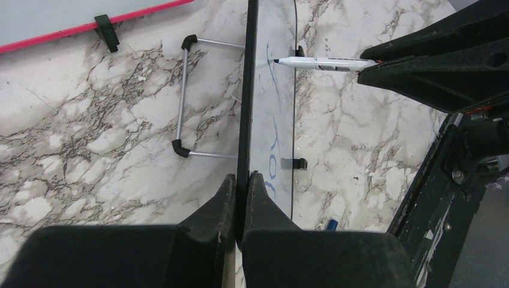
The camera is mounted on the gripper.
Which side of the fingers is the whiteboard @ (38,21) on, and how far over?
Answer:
20.2 centimetres left.
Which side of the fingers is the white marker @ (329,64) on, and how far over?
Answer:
6.6 centimetres right.
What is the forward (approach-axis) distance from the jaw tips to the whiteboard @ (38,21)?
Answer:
About 17.2 centimetres.
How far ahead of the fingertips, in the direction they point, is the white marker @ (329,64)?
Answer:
About 10.1 centimetres.
